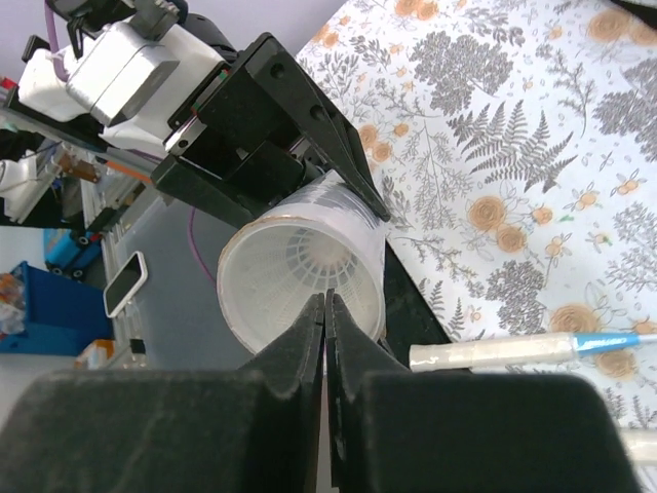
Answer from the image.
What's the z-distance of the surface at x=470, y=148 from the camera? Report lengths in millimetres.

Around 486 millimetres.

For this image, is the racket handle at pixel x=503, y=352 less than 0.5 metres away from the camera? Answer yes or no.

yes

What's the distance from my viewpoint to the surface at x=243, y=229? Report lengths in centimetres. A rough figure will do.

The surface at x=243, y=229 sits about 15 centimetres away.

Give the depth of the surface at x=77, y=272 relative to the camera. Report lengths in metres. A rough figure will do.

Close to 2.45 metres.

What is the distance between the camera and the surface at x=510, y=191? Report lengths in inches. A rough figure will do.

Around 18 inches.

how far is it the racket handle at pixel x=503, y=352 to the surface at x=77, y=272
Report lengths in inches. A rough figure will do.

Just about 106 inches.

